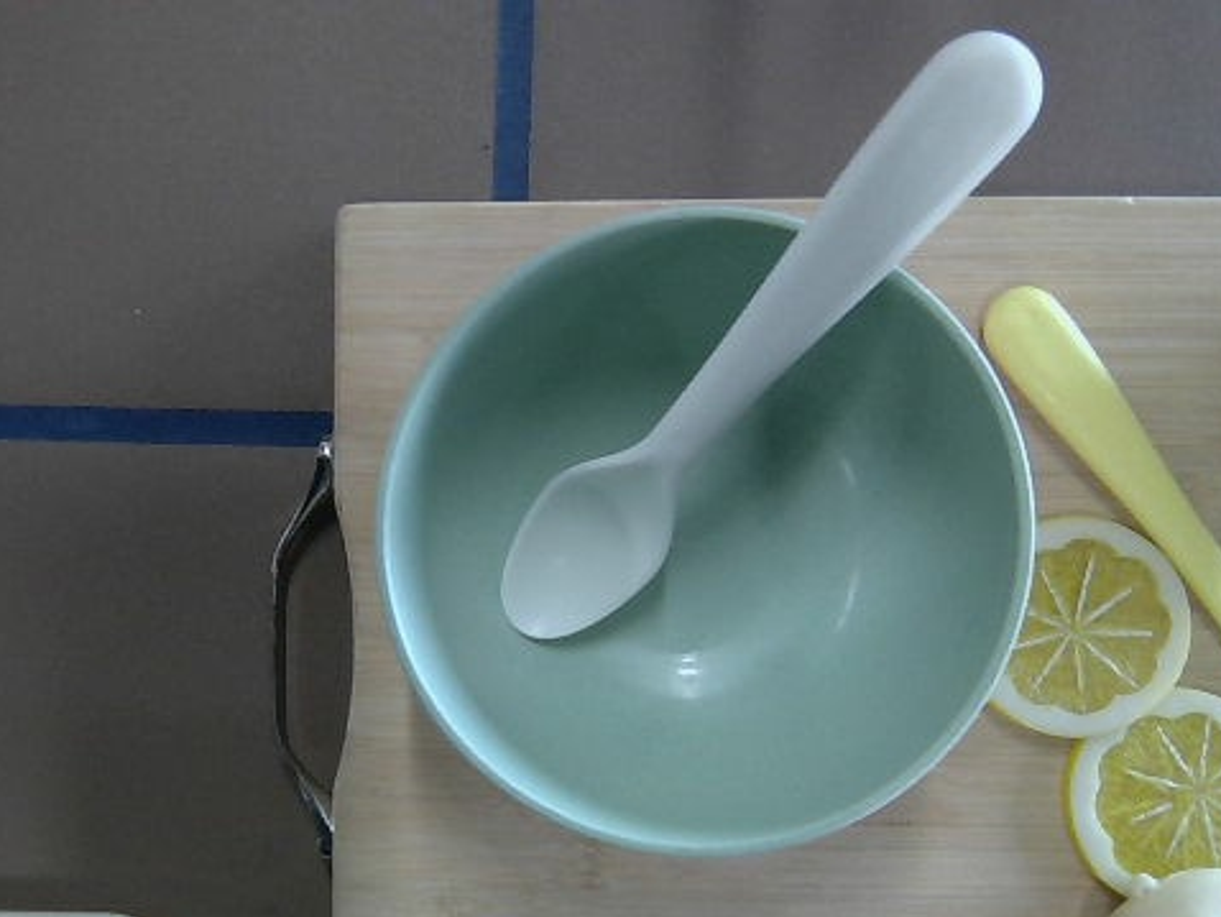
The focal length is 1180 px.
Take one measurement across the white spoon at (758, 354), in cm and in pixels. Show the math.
Physical size: about 16.2 cm
Edge pixels: (514, 625), (1029, 54)
Size in pixels = sqrt((1029 - 514)^2 + (625 - 54)^2) = 769 px
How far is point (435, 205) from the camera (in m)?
0.32
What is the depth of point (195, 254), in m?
0.34
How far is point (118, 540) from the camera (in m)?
0.34
